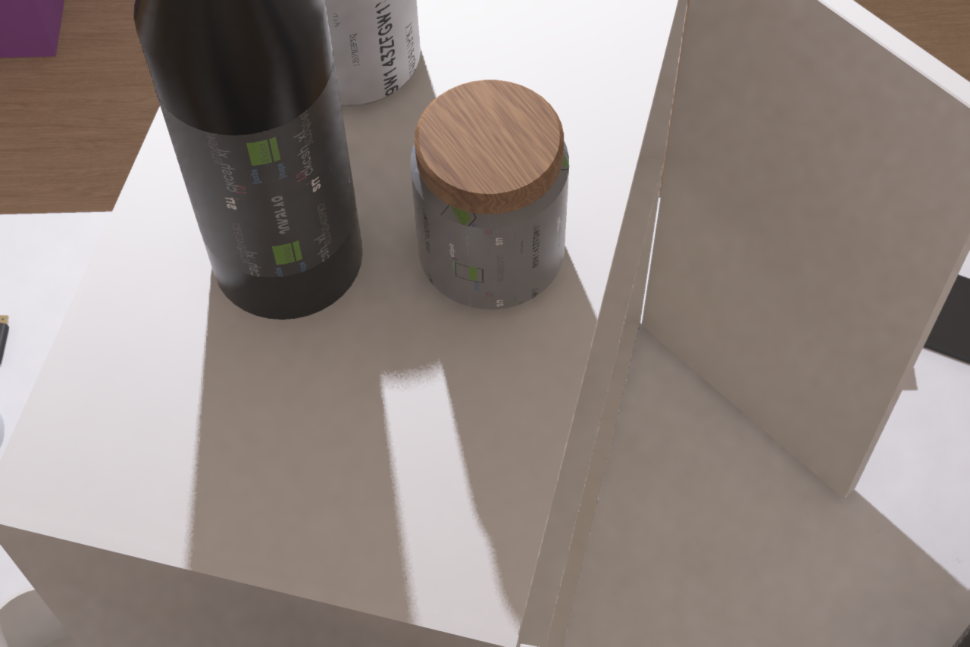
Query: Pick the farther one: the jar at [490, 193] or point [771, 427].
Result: Point [771, 427]
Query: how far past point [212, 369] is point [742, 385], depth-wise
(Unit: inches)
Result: 19.0 inches
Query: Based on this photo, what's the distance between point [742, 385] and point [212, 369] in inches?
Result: 23.2 inches
